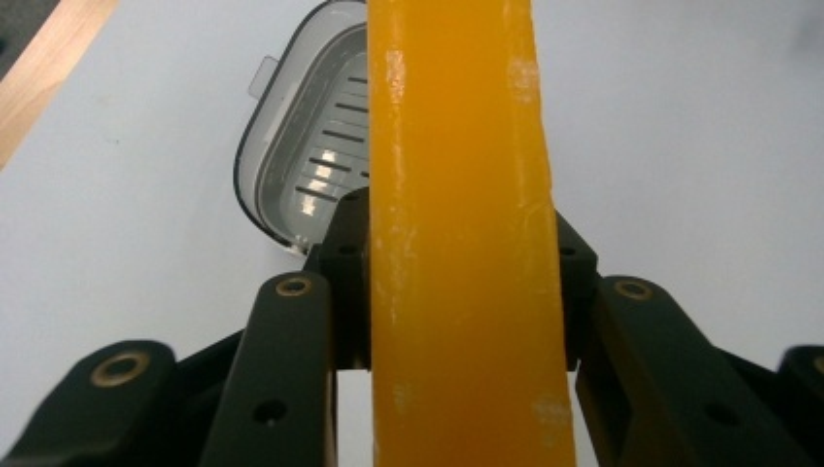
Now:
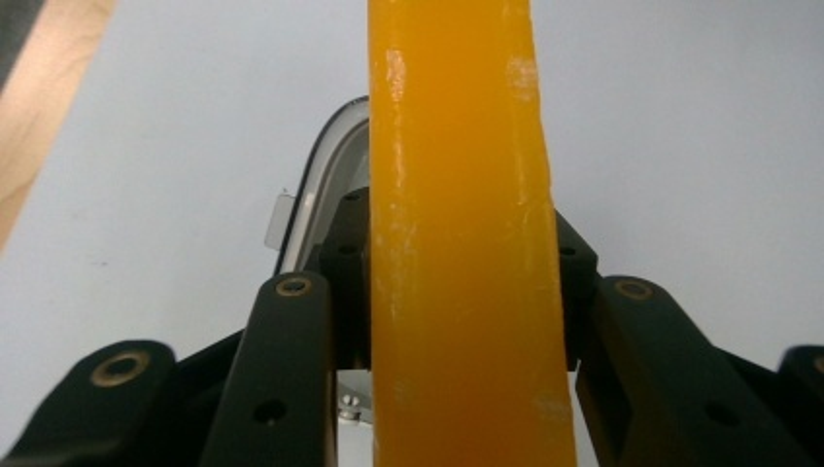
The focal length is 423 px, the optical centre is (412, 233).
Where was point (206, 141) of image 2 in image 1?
[220, 53]
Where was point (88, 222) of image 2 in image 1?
[110, 108]
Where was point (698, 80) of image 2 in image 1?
[645, 40]
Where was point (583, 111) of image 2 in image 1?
[542, 56]
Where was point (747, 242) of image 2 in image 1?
[675, 176]
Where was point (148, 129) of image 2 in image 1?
[173, 40]
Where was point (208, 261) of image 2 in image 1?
[206, 149]
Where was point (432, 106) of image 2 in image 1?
moved
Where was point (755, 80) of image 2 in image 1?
[694, 45]
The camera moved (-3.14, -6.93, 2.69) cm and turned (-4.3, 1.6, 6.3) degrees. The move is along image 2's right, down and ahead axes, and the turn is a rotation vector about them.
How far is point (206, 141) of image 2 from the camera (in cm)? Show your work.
Match in image 1: (220, 53)
Lens distortion: small
Corrected for the turn = (220, 53) rotated by (4.3, -1.6, -6.3) degrees = (177, 36)
Shift in y = 36 - 141 = -105 px
Pixels from centre = 36 - 233 = -197 px
Depth = (focal length · move down - pixels from centre · move ahead) / shift = (423 · (-6.93) - (-197) · 2.69) / (-105) = (-2931.39 - (-529.93)) / (-105) = -2401.46 / (-105) = 22.9 cm
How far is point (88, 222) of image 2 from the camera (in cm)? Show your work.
Match in image 1: (110, 108)
Lens distortion: small
Corrected for the turn = (110, 108) rotated by (4.3, -1.6, -6.3) degrees = (70, 106)
Shift in y = 106 - 222 = -116 px
Pixels from centre = 106 - 233 = -127 px
Depth = (focal length · move down - pixels from centre · move ahead) / shift = (423 · (-6.93) - (-127) · 2.69) / (-116) = (-2931.39 - (-341.63)) / (-116) = -2589.76 / (-116) = 22.3 cm
